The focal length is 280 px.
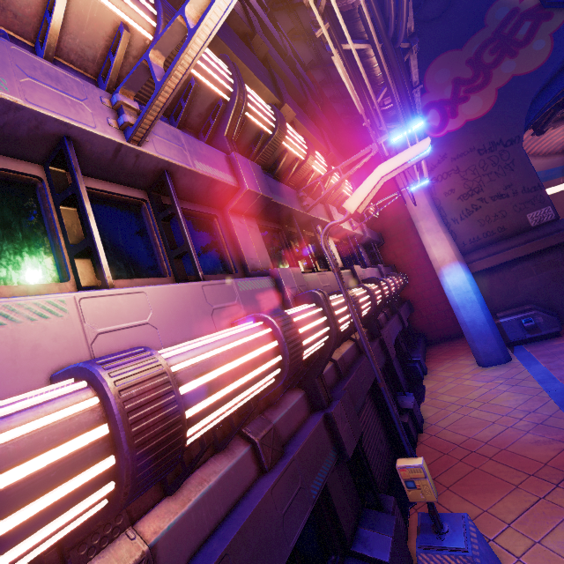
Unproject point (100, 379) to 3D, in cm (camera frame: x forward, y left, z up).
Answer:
(155, 100, -54)

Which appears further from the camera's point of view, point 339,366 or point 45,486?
point 339,366

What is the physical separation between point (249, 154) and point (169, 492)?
6.41 m

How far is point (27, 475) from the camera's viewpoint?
3.99 feet

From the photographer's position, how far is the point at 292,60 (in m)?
15.5

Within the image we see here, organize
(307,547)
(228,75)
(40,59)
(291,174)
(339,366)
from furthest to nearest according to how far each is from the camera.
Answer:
(291,174) > (339,366) > (228,75) > (307,547) > (40,59)

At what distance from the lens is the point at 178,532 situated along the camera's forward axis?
238cm

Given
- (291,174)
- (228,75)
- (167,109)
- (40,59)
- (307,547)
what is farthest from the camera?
(291,174)

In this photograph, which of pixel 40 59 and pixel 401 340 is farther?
pixel 401 340

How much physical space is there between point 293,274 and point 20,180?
12.3 ft

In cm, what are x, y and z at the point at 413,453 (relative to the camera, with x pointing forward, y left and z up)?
(403, -188, -245)

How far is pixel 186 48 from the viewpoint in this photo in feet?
8.79

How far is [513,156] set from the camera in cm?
1357

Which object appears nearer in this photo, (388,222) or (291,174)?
(291,174)

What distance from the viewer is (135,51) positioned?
12.4 ft

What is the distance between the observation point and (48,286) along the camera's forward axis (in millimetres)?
2486

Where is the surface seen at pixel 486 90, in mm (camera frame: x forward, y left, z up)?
(13922, -10072, 9463)

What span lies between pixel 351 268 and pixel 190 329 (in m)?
7.08

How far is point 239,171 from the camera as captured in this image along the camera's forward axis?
5.00 m

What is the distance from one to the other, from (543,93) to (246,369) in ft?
70.5

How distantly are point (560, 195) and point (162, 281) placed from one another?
165 ft

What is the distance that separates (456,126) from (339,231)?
391 inches

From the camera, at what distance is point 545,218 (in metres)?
13.2
